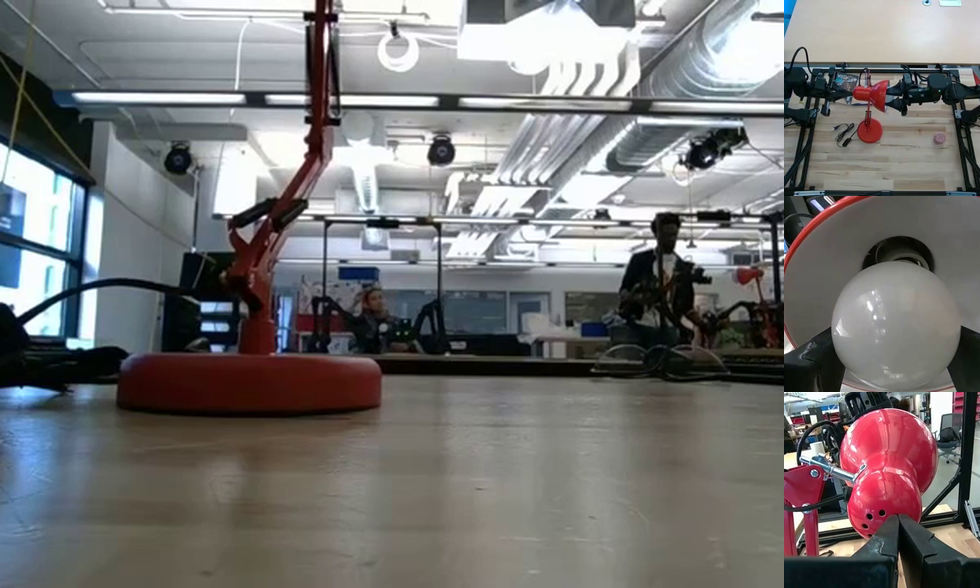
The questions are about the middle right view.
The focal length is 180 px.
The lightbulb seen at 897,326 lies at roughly 7 centimeters from the camera.
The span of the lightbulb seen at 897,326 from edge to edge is 5 centimeters.
